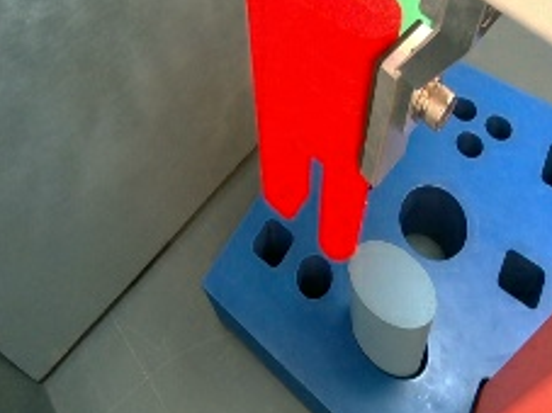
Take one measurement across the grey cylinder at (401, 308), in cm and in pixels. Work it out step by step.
True span: about 4.1 cm
Edges: (351, 308), (434, 308)
Span in pixels = 434 - 351 = 83 px
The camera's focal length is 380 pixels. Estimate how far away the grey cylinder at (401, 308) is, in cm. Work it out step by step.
Depth = focal length * true span / span in pixels = 380 * 4.1 / 83 = 18.8 cm
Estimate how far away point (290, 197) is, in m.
0.18
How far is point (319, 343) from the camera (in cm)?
21.9
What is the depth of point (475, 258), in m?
0.23
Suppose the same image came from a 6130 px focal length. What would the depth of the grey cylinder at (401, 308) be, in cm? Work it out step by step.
Depth = focal length * true span / span in pixels = 6130 * 4.1 / 83 = 302.8 cm
